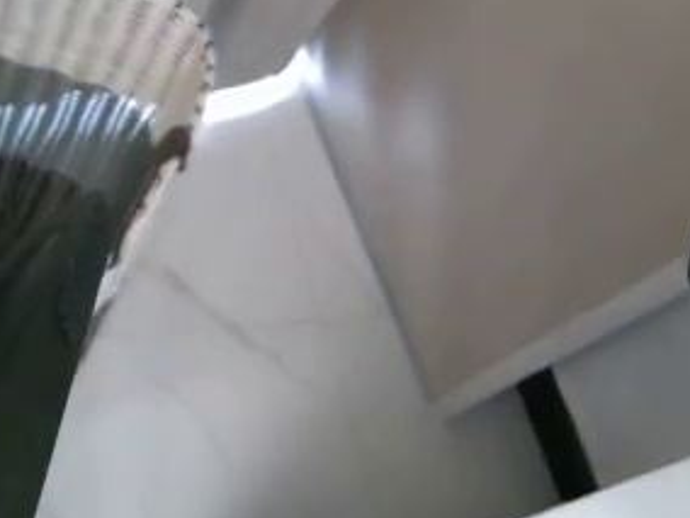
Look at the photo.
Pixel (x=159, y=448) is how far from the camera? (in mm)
1047

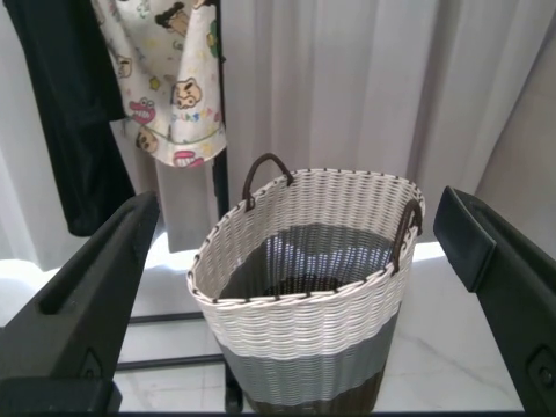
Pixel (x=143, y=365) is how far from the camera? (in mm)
881

